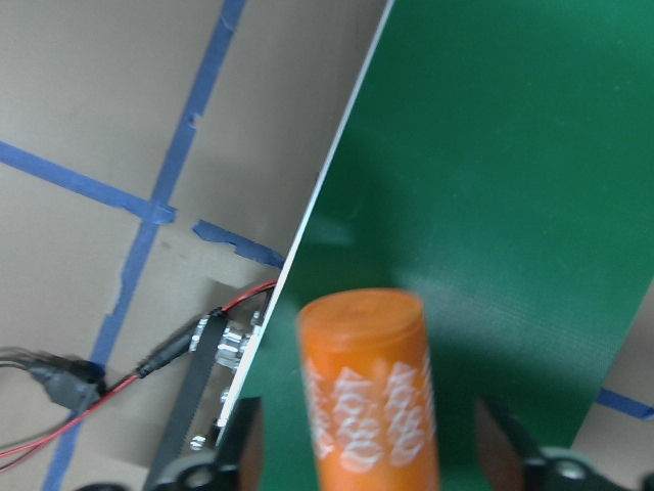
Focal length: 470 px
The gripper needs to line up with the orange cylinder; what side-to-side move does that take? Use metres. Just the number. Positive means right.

0.001

